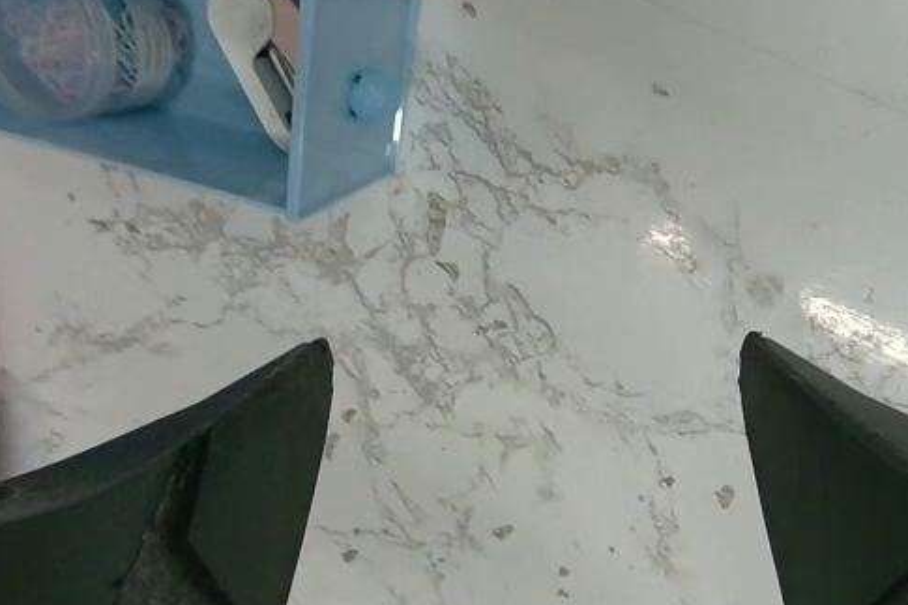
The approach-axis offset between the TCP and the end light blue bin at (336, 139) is 0.11 m.
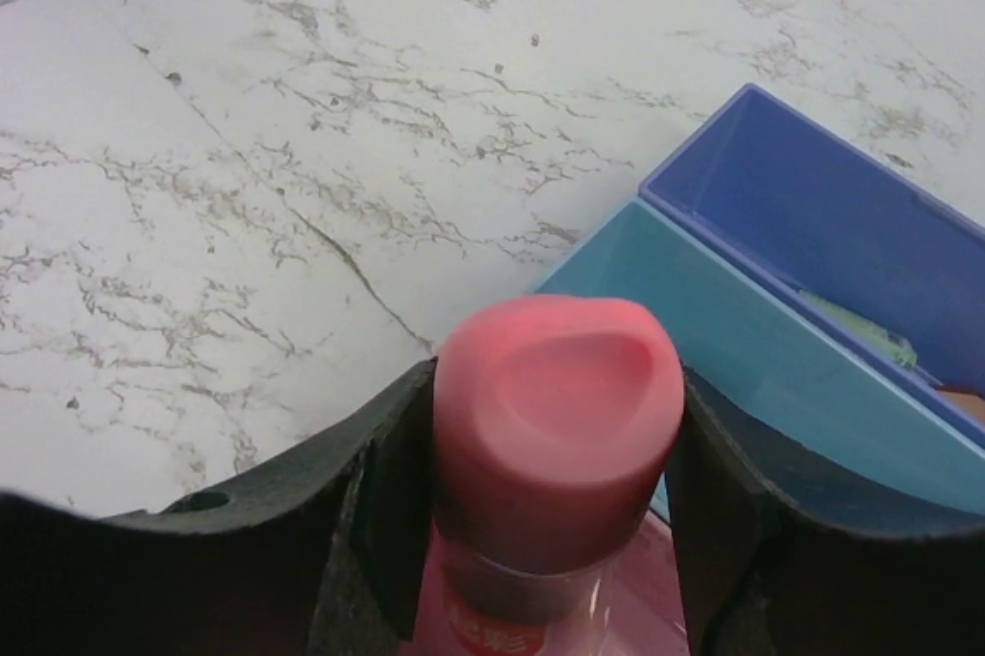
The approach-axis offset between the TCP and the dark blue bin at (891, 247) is 0.08 m.
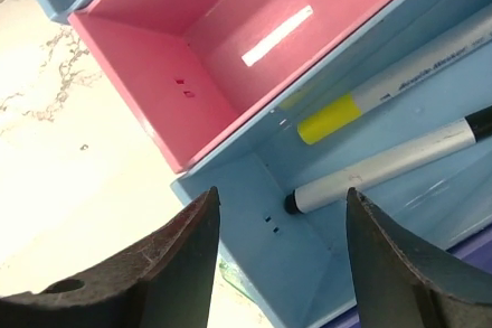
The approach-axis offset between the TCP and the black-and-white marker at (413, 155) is 0.04 m.
